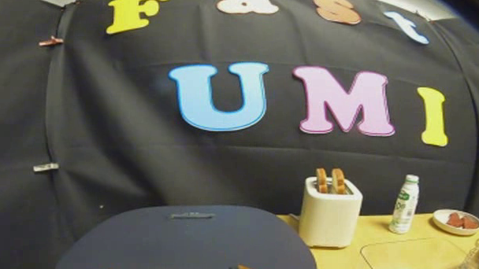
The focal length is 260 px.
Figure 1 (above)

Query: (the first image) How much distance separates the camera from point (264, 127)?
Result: 0.825 meters
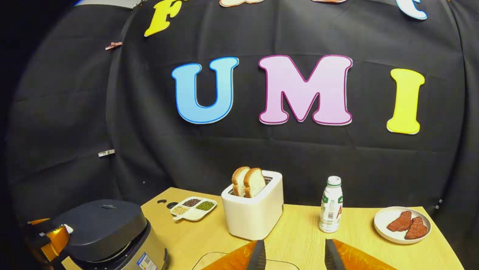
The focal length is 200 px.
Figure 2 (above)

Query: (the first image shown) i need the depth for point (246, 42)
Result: 0.823 meters
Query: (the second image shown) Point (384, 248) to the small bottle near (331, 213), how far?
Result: 0.205 meters
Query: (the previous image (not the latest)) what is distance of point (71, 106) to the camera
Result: 0.815 meters
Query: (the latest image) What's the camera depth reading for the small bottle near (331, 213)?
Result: 0.467 meters
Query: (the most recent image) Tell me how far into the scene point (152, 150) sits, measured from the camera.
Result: 0.904 meters
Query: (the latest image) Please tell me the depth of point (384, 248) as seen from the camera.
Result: 0.333 meters
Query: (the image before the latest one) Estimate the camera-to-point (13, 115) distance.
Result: 0.635 meters
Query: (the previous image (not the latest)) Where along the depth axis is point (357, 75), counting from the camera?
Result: 0.834 meters
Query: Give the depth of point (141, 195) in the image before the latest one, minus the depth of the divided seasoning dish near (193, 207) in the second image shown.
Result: 0.149 meters
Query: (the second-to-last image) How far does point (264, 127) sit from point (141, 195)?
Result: 0.517 meters
